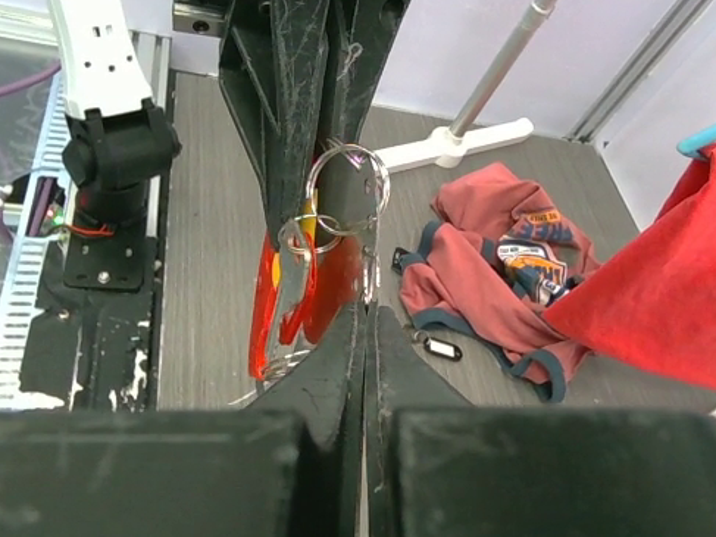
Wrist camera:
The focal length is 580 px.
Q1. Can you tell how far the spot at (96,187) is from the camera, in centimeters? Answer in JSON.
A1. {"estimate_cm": 51.0}

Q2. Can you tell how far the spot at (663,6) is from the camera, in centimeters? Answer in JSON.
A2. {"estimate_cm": 84.4}

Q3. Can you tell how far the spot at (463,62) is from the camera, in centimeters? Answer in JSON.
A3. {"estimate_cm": 88.7}

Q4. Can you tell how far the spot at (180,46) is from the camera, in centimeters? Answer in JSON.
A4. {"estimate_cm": 78.9}

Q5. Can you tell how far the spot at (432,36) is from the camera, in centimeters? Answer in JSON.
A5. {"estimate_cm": 83.9}

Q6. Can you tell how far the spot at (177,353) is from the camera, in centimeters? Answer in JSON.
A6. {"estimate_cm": 54.9}

